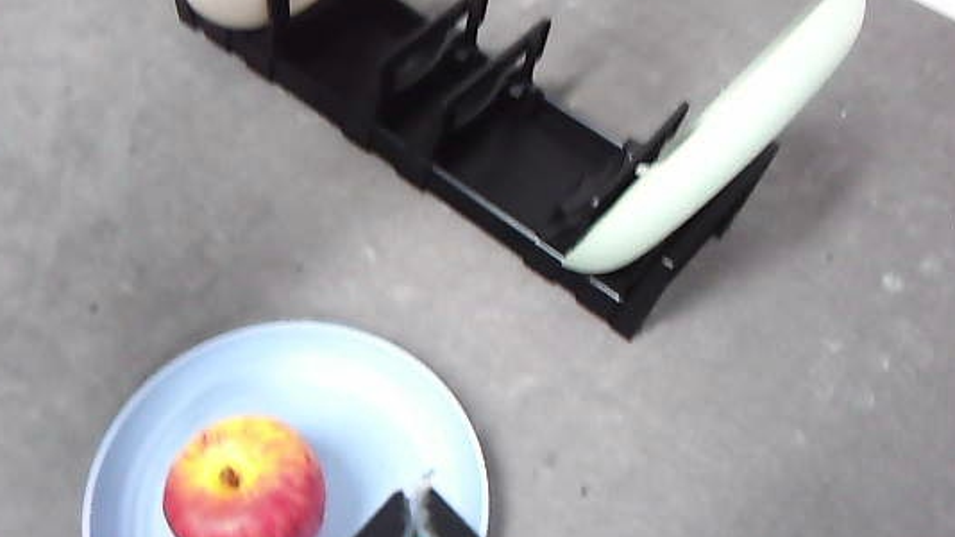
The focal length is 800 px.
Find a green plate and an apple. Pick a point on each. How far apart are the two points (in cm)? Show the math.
Green plate: pixel (726, 133), depth ≈ 34.8 cm
Apple: pixel (245, 493), depth ≈ 35.6 cm
Difference in the image plane ≈ 26.0 cm
Depth difference = 35.6 − 34.8 = 0.8 cm
Distance = √(difference in the image plane² + depth difference²) = √(26.0² + 0.8²) = 26.0 cm
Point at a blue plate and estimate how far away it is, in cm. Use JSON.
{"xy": [371, 401], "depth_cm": 45.7}
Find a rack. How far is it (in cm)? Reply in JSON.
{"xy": [503, 151], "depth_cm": 54.7}
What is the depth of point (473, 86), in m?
0.49
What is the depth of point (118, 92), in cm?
55.5
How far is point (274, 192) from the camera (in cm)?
52.4
